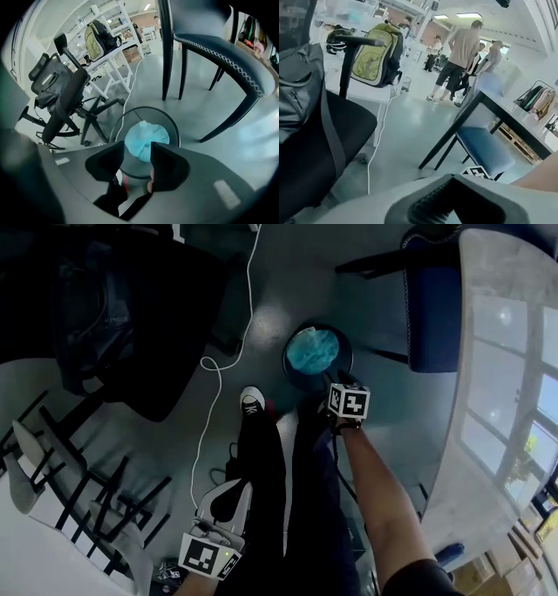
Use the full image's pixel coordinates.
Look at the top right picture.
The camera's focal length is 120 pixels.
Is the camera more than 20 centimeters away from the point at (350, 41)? Yes.
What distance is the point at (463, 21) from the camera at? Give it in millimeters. Around 3854 millimeters.
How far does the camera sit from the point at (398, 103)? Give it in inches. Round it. Around 61 inches.
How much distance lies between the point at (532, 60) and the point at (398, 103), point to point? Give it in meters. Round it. Around 3.77 meters.
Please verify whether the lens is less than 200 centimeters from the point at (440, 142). Yes.
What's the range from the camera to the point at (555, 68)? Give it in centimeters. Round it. Around 166 centimeters.
